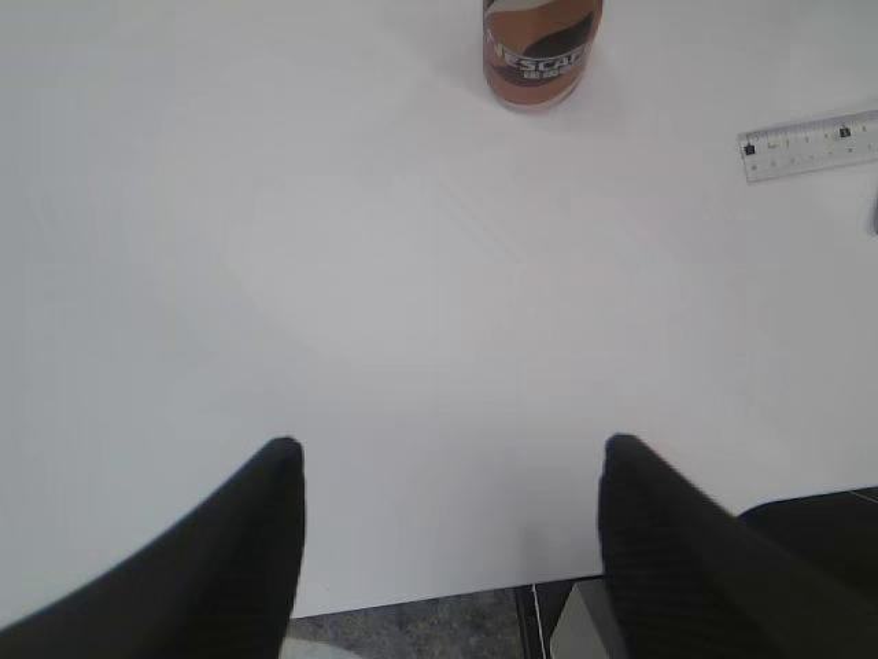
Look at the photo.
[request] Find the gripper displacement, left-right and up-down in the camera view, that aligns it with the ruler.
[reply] 192 mm right, then 18 mm up
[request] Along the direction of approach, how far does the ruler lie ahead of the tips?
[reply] 287 mm
